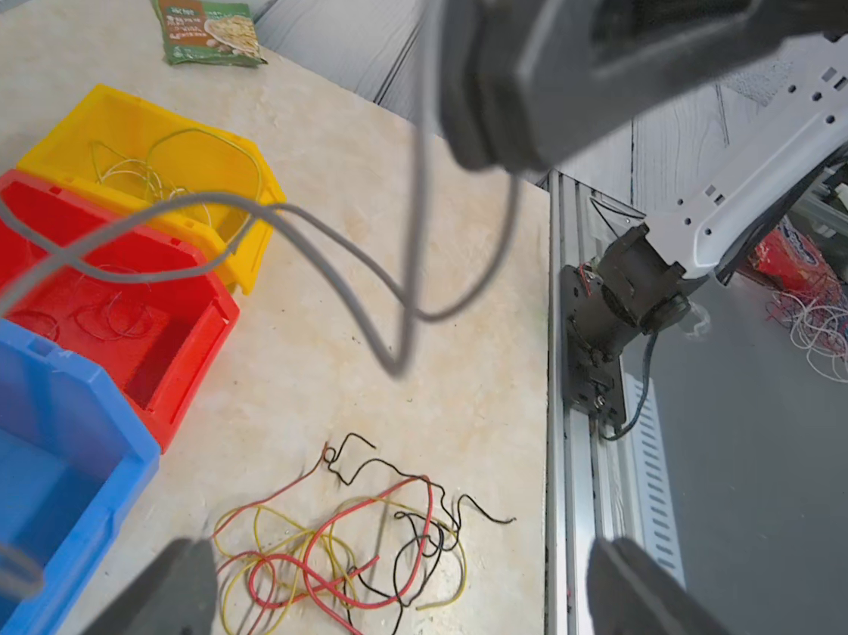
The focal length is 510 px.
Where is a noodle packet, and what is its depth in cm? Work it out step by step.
Location: (211, 32)
Opposite edges: (161, 28), (255, 30)
Size in the image = sqrt((255 - 161)^2 + (30 - 28)^2) = 94 px
True size ≈ 12.1 cm
Distance = focal length * true size / size in the image = 510 * 12.1 / 94 = 65.6 cm
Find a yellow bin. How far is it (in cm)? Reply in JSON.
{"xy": [125, 152], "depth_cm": 46.9}
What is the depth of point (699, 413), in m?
0.572
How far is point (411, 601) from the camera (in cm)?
35.2
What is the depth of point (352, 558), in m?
0.355
